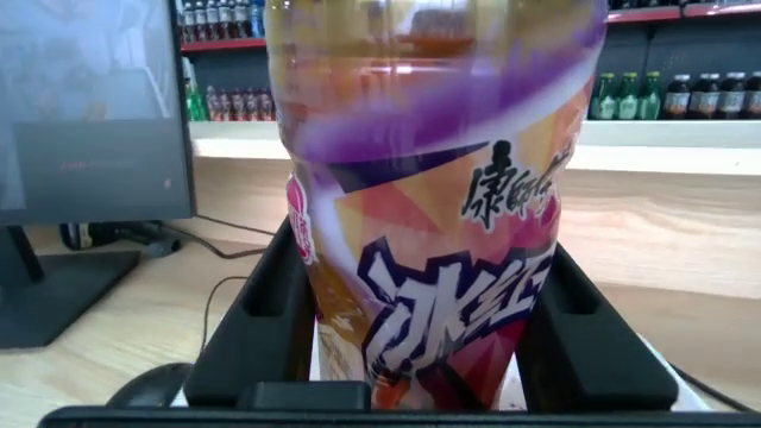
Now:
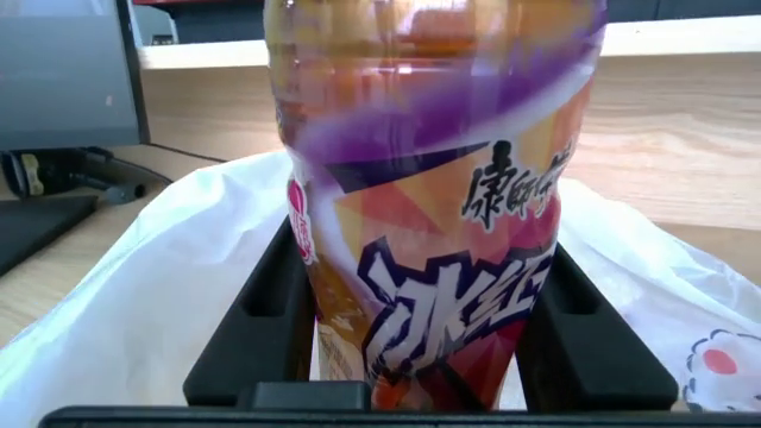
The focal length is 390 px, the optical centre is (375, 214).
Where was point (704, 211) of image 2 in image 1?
[664, 276]
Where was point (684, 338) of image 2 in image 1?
hidden
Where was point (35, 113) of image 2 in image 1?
[107, 192]
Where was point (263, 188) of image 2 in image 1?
hidden
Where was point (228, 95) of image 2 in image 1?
[258, 167]
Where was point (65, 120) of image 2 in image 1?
[131, 198]
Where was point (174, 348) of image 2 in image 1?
hidden
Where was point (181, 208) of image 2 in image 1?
hidden
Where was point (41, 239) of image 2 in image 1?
[98, 293]
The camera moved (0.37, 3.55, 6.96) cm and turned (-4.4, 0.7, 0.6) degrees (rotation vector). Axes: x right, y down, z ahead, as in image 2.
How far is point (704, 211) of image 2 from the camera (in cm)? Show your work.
In image 1: (664, 276)
Lens distortion: small
Corrected for the turn = (664, 276) rotated by (4.4, -0.7, -0.6) degrees = (655, 242)
Parallax in x = 655 - 704 = -49 px
Pixels from centre = 655 - 375 = 280 px
Depth = (focal length * move right - pixels from centre * move ahead) / parallax = (390 * 0.37 - 280 * 6.96) / (-49) = (144.3 - 1948.8) / (-49) = -1804.5 / (-49) = 36.8 cm
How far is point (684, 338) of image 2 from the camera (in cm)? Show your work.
In image 1: hidden, so can't triangulate
Depth ~ 18.7 cm
